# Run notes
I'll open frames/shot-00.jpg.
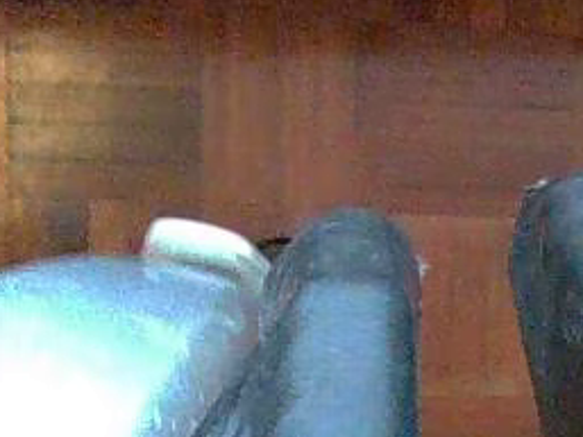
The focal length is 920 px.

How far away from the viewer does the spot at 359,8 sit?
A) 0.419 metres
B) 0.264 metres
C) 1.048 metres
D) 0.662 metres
D)
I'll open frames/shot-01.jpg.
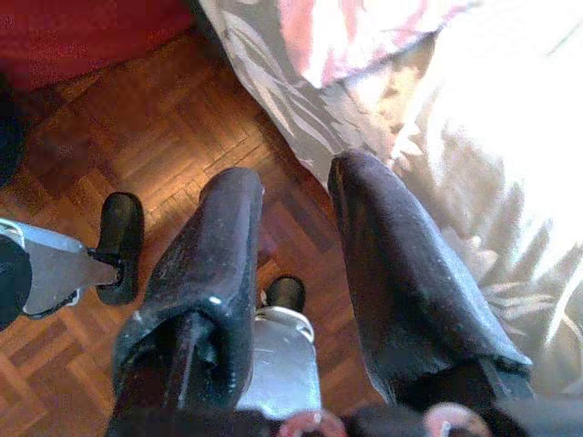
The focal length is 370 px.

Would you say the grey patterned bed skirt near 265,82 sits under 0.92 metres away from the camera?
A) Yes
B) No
A)
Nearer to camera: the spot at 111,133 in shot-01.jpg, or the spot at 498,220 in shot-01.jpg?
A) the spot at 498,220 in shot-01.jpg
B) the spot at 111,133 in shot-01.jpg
A)
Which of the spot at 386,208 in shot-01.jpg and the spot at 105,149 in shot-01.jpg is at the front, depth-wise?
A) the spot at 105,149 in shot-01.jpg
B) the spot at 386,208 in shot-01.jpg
B)
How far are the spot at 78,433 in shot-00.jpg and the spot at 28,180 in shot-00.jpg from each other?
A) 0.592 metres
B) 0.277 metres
A)
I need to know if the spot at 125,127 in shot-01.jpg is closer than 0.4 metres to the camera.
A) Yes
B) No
B)
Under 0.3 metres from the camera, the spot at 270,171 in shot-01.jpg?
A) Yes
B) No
B)
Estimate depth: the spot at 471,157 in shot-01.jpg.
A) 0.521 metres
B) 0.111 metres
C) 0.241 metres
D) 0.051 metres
C)
